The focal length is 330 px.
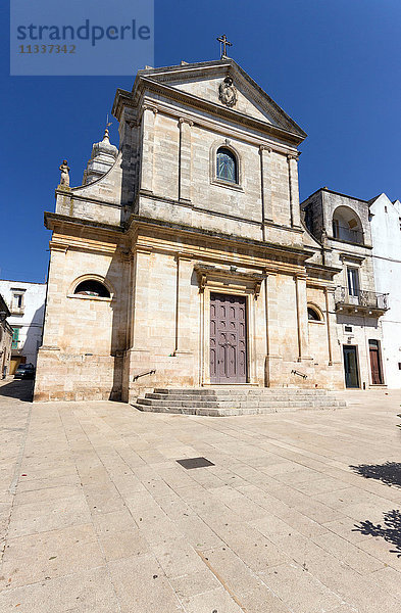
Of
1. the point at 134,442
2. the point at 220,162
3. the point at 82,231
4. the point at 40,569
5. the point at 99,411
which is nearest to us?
the point at 40,569

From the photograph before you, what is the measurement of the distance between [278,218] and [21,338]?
118 ft

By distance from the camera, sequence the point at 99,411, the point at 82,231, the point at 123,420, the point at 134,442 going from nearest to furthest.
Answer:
the point at 134,442, the point at 123,420, the point at 99,411, the point at 82,231

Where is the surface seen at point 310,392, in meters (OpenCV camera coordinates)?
(4.28, 3.35, 12.94)

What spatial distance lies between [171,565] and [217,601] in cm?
50

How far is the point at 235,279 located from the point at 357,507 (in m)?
12.0

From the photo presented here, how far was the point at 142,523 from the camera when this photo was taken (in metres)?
3.11

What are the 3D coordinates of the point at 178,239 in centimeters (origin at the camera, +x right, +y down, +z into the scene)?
(-95, -282, 1406)

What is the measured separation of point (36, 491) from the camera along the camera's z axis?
3.82 meters

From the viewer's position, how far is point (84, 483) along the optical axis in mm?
4062

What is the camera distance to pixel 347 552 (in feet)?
8.75

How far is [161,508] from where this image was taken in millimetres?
3436

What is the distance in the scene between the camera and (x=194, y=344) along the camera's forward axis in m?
13.8

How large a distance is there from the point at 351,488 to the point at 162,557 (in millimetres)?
2545

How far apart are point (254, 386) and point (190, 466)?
33.2 feet

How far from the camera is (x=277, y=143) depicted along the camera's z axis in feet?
59.2

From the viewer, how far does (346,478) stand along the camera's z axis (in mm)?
4352

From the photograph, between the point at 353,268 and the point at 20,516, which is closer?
the point at 20,516

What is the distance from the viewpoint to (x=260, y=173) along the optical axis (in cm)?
1731

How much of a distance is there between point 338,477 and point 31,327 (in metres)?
43.4

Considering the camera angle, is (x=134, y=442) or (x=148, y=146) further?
(x=148, y=146)

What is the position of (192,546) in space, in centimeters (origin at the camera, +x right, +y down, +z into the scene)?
(-7, 197, 275)

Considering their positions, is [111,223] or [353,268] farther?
[353,268]
